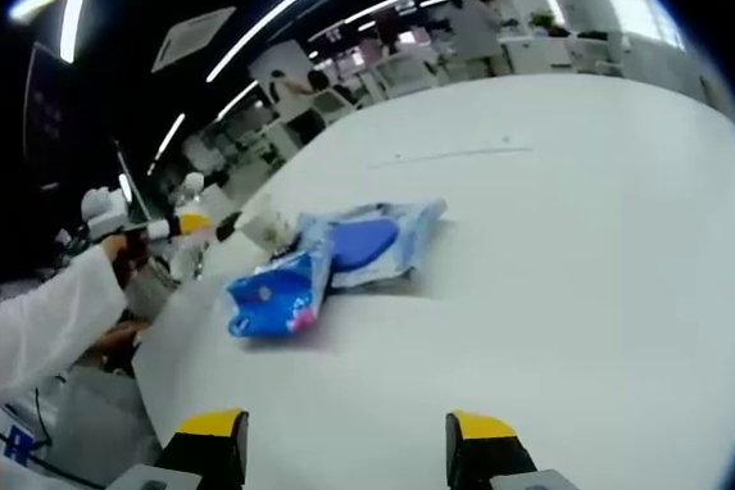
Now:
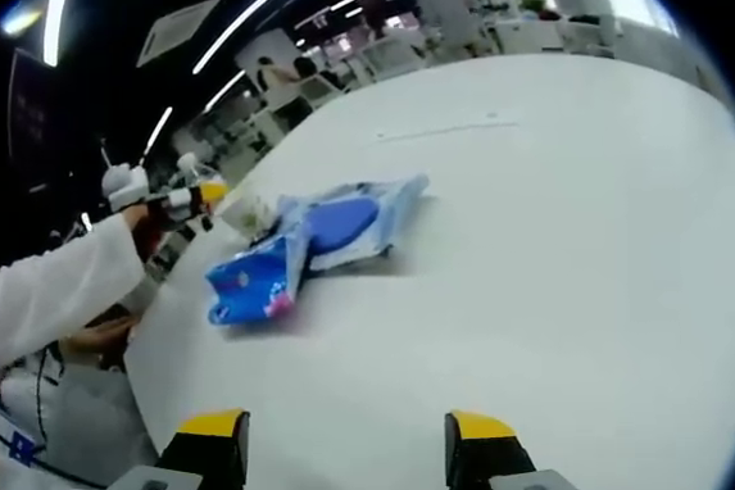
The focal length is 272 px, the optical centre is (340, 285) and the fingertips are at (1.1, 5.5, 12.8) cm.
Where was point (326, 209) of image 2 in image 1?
[347, 228]
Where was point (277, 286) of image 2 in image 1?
[300, 302]
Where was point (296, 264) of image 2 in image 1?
[321, 282]
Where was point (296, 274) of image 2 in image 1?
[320, 291]
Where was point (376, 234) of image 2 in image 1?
[397, 255]
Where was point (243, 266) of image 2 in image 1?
[264, 280]
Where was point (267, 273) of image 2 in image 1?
[288, 288]
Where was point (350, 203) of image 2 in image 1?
[371, 223]
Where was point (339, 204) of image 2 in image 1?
[360, 224]
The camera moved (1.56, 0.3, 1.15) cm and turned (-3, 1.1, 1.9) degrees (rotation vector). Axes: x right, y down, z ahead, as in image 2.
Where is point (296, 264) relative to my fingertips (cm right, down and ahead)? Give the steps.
Match in image 1: (321, 282)
Lens distortion: small
Without the rotation = (321, 282) rotated by (3, -1.1, -1.9) degrees = (315, 268)
Parallax in x = 315 − 296 = 19 px
Pixels from centre = 315 − 340 = -25 px
Depth = (focal length × move right − pixels from centre × move ahead) / parallax = (272 × 1.56 − (-25) × 1.15) / 19 = (424.32 − (-28.75)) / 19 = 453.07 / 19 = 23.8 cm
Right of the camera = (x − centre x) × depth / focal length = (296 − 340) × 23.8 / 272 = -3.9 cm
Down from the camera = (y − centre y) × depth / focal length = (264 − 285) × 23.8 / 272 = -1.8 cm
From the fingertips = (right, down, depth) − fingertips = (-3.9, -1.8, 23.8) − (1.1, 5.5, 12.8) = (-5.0, -7.3, 11.0) cm
Between the fingers? no
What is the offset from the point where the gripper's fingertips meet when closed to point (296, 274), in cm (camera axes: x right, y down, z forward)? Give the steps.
Match in image 1: (320, 291)
Lens distortion: small
Without the rotation = (320, 291) rotated by (3, -1.1, -1.9) degrees = (315, 278)
Parallax in x = 315 − 296 = 19 px
Pixels from centre = 315 − 340 = -25 px
Depth = (focal length × move right − pixels from centre × move ahead) / parallax = (272 × 1.56 − (-25) × 1.15) / 19 = (424.32 − (-28.75)) / 19 = 453.07 / 19 = 23.8 cm
Right of the camera = (x − centre x) × depth / focal length = (296 − 340) × 23.8 / 272 = -3.9 cm
Down from the camera = (y − centre y) × depth / focal length = (274 − 285) × 23.8 / 272 = -1.0 cm
From the fingertips = (right, down, depth) − fingertips = (-3.9, -1.0, 23.8) − (1.1, 5.5, 12.8) = (-5.0, -6.5, 11.0) cm
Between the fingers? no
